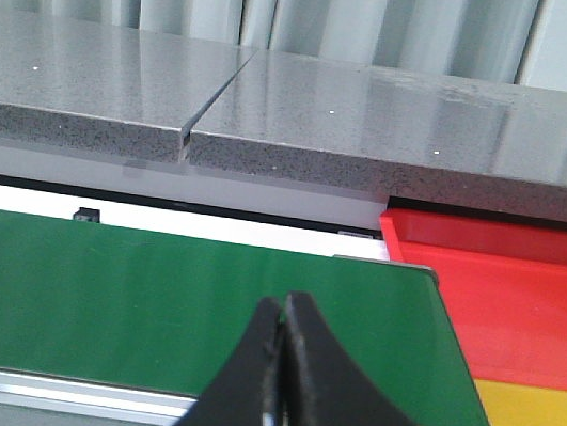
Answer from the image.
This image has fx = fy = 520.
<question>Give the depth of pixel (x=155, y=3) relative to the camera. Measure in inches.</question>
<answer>43.4 in</answer>
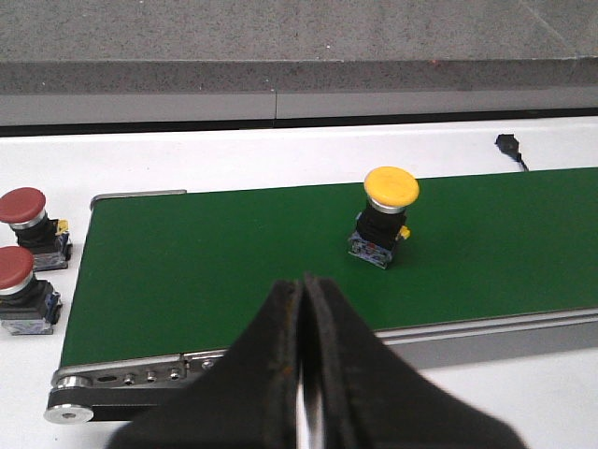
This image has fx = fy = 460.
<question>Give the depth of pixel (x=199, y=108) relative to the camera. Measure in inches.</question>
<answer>22.0 in</answer>
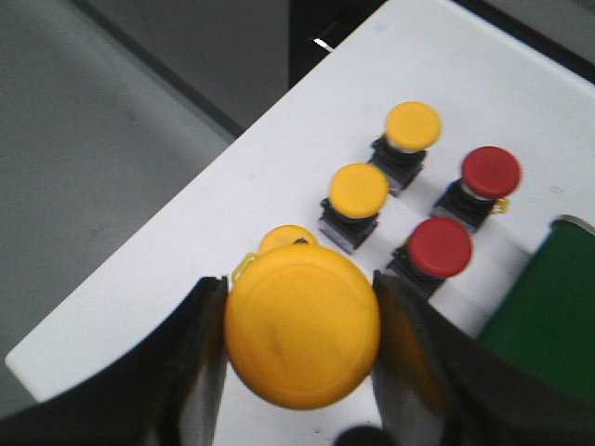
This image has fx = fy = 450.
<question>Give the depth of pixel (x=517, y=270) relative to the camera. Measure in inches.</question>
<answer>13.6 in</answer>
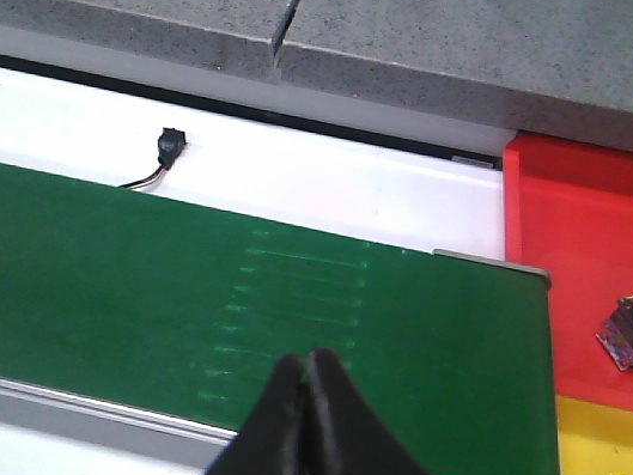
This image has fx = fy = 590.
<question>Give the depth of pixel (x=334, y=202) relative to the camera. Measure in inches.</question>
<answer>20.2 in</answer>
